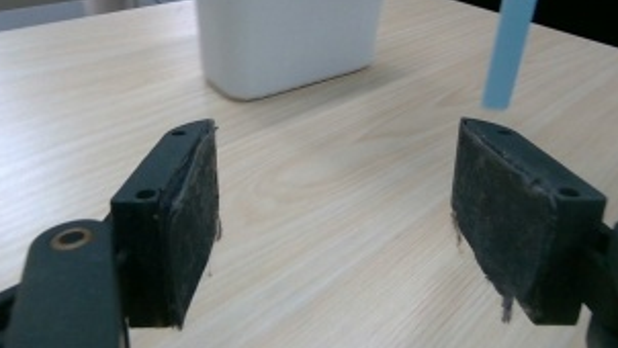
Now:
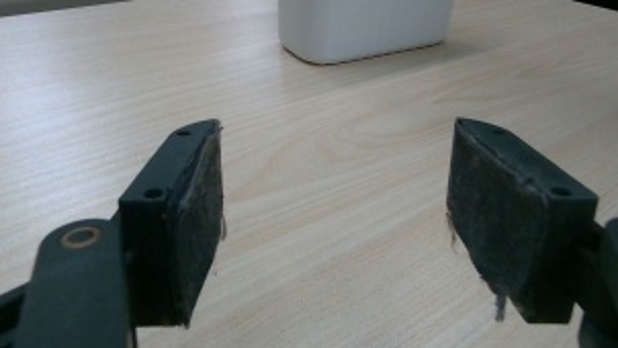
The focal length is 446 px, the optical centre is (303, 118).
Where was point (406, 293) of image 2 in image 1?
out of view
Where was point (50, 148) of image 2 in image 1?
out of view
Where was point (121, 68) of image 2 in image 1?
[32, 114]
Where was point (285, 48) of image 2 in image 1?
[209, 81]
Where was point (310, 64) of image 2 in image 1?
[234, 100]
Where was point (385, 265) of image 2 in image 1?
[302, 341]
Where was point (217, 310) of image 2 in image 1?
out of view
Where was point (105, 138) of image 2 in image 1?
[10, 208]
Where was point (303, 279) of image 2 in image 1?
out of view
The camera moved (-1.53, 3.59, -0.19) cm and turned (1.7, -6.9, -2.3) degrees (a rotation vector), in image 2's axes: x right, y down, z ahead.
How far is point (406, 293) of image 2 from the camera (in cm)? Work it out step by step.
Match in image 1: out of view, so can't triangulate
Estimated depth ≈ 16.0 cm
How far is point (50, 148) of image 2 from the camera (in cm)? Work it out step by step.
Match in image 1: out of view, so can't triangulate
Estimated depth ≈ 22.9 cm
